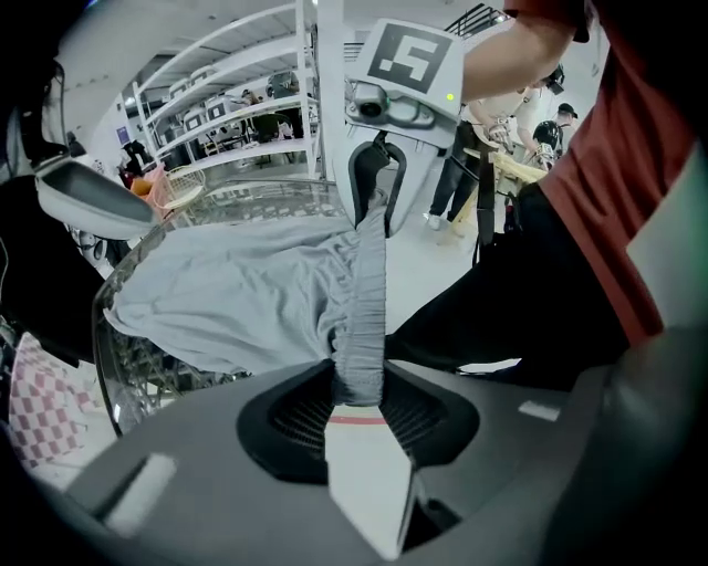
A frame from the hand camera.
Give me the range from the camera to the surface at (436, 197). Use centimeters.
130 cm
distance from camera to the surface at (377, 345)? Use centimeters.
10 cm
what is distance of the surface at (379, 157) to the camera
Use centimeters.
17 cm
Guess how far the surface at (251, 164) is from the lens. Use centimeters.
213 cm
What's the camera depth reading for the surface at (346, 169)? Use centimeters.
16 cm
Estimate the distance between the camera and the surface at (402, 175). Use centimeters.
14 cm
